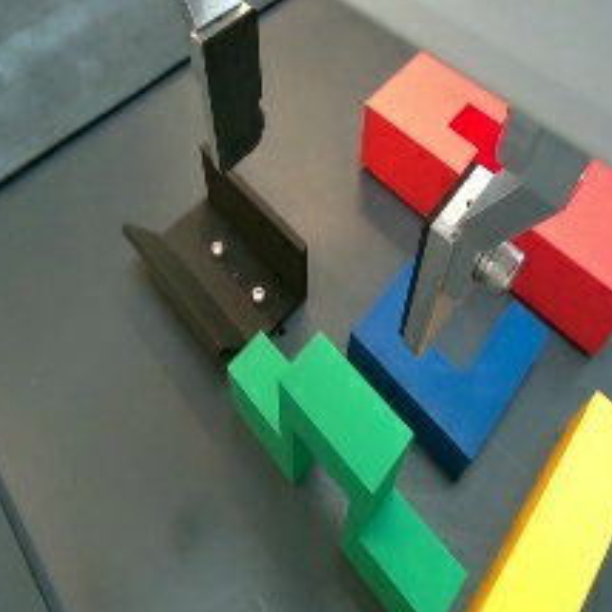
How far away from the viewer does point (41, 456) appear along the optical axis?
29.7cm

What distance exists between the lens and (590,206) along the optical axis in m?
0.33

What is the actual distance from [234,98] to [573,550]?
9.68 inches

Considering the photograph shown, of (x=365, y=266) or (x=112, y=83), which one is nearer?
(x=365, y=266)

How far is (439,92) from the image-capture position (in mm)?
391

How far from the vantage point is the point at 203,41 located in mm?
134

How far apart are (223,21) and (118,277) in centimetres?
26.6

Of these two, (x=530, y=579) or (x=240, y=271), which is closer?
(x=530, y=579)

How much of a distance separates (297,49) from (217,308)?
0.28 m

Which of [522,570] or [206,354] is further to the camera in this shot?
[206,354]

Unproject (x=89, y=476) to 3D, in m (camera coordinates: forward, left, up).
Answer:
(0.292, 0.145, -0.086)

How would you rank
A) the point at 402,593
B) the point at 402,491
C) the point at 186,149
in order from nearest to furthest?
the point at 402,593
the point at 402,491
the point at 186,149

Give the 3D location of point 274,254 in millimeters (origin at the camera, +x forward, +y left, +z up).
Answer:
(349, 25, 30)

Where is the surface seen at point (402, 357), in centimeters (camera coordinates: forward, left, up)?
(30.1, -6.5, -2.6)

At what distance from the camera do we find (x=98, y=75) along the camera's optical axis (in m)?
0.45

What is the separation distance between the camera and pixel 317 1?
554 mm

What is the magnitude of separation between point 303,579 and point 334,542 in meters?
0.03

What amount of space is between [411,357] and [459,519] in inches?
3.29

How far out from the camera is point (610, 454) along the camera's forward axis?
0.870ft

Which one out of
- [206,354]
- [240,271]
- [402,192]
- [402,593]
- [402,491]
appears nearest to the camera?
[402,593]

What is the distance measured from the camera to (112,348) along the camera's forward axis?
33.5 cm

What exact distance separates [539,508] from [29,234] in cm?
42.1

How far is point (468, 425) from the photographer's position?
0.28 m
